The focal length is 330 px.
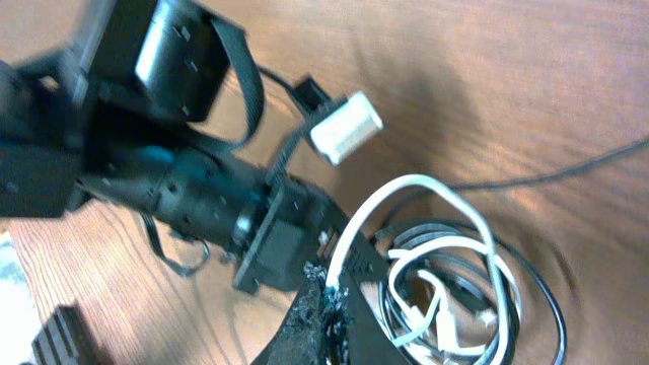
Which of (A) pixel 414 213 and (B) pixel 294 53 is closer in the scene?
(A) pixel 414 213

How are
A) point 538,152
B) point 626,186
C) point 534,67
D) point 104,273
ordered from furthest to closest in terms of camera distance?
point 104,273
point 534,67
point 538,152
point 626,186

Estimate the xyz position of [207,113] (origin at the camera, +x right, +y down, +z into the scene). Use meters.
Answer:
(-0.063, -0.038, 0.182)

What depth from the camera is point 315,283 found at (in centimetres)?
9.0

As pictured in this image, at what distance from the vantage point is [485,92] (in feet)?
1.039

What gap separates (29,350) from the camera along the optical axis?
480 mm

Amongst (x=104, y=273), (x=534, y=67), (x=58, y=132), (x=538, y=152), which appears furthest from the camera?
(x=104, y=273)

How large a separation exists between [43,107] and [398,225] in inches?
10.05

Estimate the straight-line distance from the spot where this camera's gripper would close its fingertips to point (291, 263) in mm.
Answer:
94

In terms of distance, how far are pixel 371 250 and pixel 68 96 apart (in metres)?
0.186

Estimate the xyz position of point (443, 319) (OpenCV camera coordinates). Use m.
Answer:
(0.093, 0.106, 0.249)

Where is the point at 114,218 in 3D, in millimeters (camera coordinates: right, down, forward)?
(-328, 59, 516)

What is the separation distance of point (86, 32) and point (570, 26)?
381 mm

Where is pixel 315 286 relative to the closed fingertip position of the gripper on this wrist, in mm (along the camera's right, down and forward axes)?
(-1, -7, -7)

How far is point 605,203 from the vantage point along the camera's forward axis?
0.238 metres

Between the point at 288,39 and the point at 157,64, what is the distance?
37.7 centimetres

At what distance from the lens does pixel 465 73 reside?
33.4 cm

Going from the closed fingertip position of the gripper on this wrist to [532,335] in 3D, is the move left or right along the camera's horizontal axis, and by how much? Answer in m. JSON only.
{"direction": "right", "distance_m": 0.148}

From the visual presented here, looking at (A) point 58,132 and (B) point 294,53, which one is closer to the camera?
(A) point 58,132

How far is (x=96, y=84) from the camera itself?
0.148 metres

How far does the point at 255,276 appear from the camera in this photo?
0.178 meters

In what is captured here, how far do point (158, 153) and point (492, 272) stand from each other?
0.775 ft

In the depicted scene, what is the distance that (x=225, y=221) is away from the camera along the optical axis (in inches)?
7.29

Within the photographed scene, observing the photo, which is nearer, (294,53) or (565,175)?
(565,175)

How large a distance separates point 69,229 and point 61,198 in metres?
0.533

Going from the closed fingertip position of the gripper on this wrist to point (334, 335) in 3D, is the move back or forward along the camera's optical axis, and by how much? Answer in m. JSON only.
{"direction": "back", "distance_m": 0.028}

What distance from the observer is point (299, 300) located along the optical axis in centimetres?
8.0
